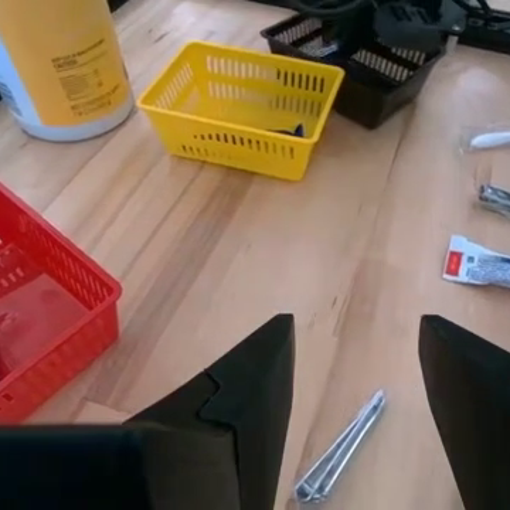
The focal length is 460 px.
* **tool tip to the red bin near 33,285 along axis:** 19.6 centimeters
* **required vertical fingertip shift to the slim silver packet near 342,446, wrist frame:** 13.4 centimeters down
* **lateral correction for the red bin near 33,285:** left
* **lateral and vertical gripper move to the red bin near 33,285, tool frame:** 21.0 centimeters left, then 7.1 centimeters down
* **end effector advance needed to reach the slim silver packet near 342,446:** 11.3 centimeters
